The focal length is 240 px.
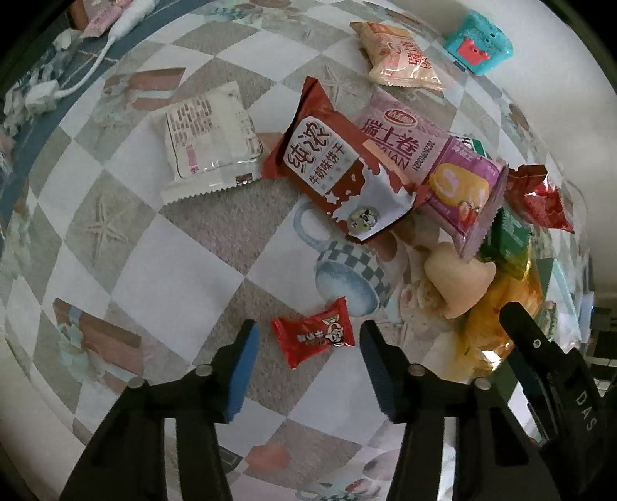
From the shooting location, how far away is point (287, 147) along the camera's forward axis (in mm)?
108

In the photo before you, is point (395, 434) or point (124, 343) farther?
point (395, 434)

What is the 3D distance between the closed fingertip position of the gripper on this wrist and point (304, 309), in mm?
10

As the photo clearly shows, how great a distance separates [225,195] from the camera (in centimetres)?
12.6

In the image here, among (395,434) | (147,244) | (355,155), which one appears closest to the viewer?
(355,155)

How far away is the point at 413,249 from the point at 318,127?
3.91 inches

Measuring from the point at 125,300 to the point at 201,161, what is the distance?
0.094 metres

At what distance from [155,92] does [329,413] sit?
0.869ft

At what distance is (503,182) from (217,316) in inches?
7.22

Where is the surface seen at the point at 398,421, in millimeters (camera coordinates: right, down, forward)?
(30, 52, 62)

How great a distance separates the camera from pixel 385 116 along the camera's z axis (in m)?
0.108

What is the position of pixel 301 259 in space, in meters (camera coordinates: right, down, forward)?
(-0.003, -0.003, 0.133)

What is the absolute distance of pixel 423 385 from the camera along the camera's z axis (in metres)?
0.065

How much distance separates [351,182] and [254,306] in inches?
3.22

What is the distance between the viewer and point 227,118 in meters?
0.110

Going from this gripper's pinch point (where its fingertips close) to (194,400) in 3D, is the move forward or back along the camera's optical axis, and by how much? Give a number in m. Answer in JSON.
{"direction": "back", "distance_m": 0.070}

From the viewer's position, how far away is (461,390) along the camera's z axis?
0.202 feet

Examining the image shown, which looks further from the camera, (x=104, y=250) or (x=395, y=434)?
(x=395, y=434)

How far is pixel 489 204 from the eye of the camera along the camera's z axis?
0.105 m

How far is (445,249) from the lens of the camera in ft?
0.418

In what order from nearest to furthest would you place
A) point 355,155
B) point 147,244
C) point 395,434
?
point 355,155, point 147,244, point 395,434

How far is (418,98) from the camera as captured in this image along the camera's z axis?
0.159 metres

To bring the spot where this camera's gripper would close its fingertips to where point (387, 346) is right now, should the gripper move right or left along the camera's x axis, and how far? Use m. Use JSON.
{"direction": "right", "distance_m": 0.034}

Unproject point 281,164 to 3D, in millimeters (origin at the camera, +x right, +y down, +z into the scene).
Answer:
(-14, -54, 118)

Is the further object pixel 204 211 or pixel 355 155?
pixel 204 211

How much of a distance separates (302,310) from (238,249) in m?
0.049

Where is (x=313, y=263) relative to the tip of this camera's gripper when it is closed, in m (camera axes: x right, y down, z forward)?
(0.003, -0.036, 0.004)
